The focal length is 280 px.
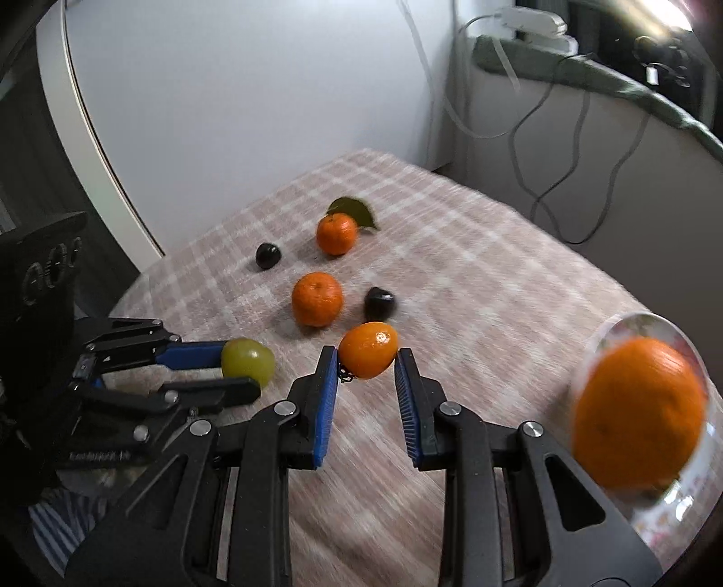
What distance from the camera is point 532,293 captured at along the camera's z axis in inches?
7.77

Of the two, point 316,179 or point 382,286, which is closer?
point 382,286

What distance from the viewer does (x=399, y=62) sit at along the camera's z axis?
35.9cm

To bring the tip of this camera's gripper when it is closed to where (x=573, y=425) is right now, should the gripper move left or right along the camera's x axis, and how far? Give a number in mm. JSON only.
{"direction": "right", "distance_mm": 103}

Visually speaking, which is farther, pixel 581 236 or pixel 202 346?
pixel 581 236

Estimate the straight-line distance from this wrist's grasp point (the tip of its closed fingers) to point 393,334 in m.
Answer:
0.019

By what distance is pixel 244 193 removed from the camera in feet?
1.132

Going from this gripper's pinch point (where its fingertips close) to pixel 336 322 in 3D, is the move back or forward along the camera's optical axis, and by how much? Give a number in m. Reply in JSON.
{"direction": "forward", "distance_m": 0.076}

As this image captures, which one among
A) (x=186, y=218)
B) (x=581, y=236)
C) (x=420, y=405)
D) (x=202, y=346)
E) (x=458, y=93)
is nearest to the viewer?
(x=420, y=405)

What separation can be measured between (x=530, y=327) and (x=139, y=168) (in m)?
0.424

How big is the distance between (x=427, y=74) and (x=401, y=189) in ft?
1.027

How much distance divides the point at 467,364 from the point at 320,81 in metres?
0.389

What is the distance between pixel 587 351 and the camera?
156 millimetres

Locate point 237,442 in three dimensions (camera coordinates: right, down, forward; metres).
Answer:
(-0.036, 0.045, 0.064)

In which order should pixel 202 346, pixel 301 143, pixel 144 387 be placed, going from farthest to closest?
pixel 301 143 > pixel 144 387 > pixel 202 346

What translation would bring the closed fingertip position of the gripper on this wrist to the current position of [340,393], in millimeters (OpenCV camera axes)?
(-15, 33, 39)

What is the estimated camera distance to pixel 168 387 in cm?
10.5

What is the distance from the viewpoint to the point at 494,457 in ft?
0.200

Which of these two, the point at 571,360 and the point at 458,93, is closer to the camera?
the point at 571,360

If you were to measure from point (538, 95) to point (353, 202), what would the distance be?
1.332ft

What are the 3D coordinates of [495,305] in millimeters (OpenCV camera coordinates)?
(101, 16, 196)

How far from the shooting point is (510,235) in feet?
0.795

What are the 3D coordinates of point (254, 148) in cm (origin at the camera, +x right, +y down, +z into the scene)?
(-14.2, -18.0, 31.7)

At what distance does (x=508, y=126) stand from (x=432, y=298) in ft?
1.442

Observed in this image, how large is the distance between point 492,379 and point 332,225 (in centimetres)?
17.3

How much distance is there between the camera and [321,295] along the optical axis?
0.187 metres

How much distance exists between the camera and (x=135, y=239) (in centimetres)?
26.1
